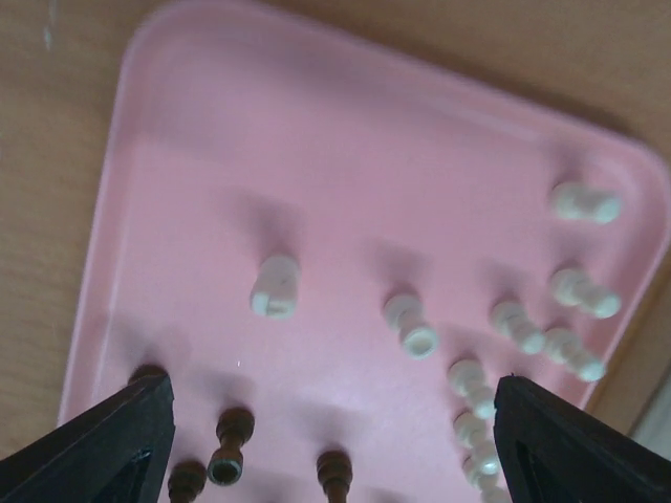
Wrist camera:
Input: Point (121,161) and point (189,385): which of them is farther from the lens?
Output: point (189,385)
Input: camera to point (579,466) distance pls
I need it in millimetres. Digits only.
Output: 63
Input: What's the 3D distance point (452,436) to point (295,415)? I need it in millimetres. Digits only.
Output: 77
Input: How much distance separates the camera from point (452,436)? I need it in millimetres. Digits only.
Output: 198
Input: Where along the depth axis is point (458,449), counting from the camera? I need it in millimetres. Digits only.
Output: 199
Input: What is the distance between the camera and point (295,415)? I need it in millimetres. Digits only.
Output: 190
